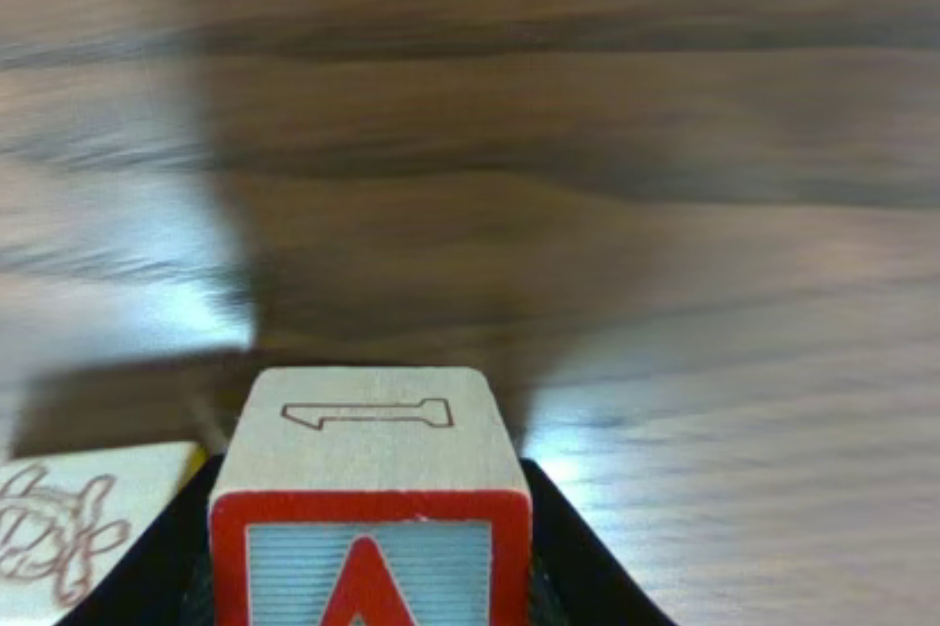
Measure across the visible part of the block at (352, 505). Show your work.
Actual span ≈ 3.1 cm
Edges: (210, 505), (529, 505)
Span in pixels = 529 − 210 = 319 px
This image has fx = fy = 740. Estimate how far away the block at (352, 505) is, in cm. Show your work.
Depth = focal length × actual span ÷ span in pixels = 740 × 3.1 ÷ 319 = 7.2 cm
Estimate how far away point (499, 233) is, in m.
0.09
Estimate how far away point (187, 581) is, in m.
0.07
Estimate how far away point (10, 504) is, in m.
0.10
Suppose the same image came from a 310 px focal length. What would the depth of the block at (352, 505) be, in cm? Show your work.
Depth = focal length × actual span ÷ span in pixels = 310 × 3.1 ÷ 319 = 3.0 cm
